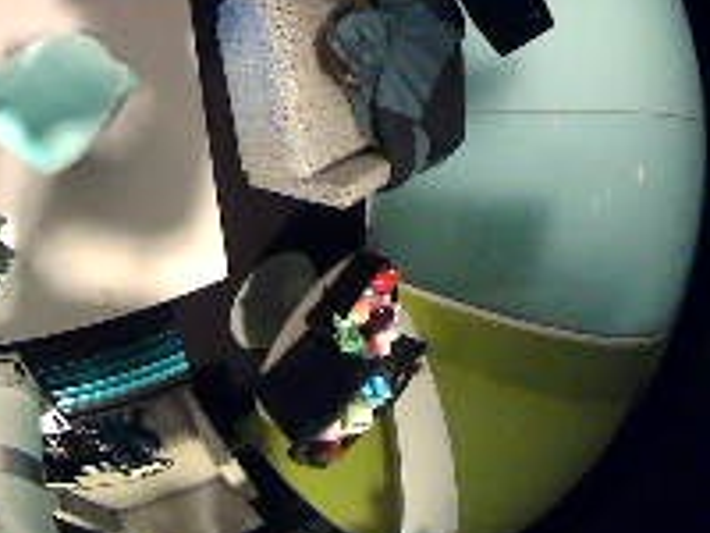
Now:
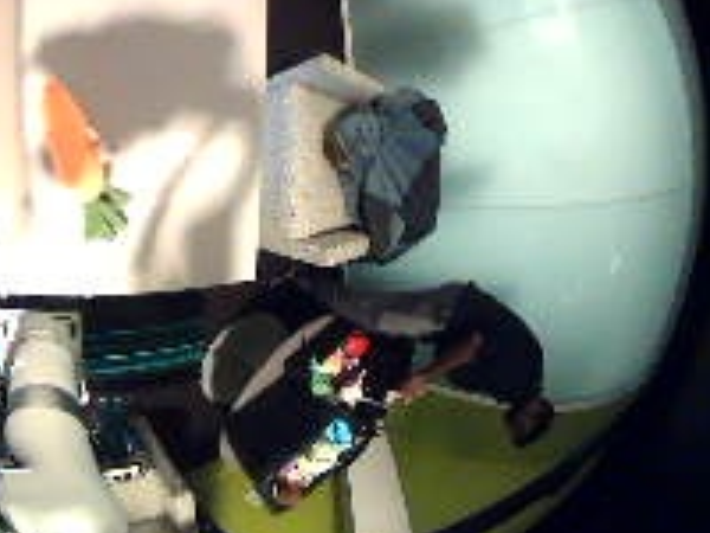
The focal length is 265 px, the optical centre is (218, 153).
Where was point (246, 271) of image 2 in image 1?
[211, 268]
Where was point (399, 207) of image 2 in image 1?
[421, 119]
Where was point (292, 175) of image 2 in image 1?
[285, 102]
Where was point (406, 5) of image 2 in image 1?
out of view
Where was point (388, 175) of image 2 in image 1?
[404, 83]
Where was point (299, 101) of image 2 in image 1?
[279, 7]
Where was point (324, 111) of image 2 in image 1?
[313, 16]
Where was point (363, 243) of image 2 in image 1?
[383, 169]
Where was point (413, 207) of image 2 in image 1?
[437, 117]
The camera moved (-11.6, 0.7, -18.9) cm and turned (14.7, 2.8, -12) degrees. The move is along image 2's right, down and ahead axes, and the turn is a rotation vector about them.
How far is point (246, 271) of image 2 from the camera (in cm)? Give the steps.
In image 1: (211, 268)
Lens distortion: small
With the camera's turn undone = (211, 268) rotated by (-14.7, -2.8, 12) degrees = (160, 355)
Shift in x = 160 − 246 = -86 px
Pixels from centre = 160 − 218 = -58 px
Depth = (focal length × move right − pixels from centre × move ahead) ÷ shift = (265 × (-11.6) − (-58) × (-18.9)) ÷ (-86) = (-3074 − 1096.2) ÷ (-86) = -4170.2 ÷ (-86) = 48.5 cm
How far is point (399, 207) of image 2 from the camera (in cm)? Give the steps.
In image 1: (421, 119)
Lens distortion: too large to triangulate
Depth ≈ 108.7 cm
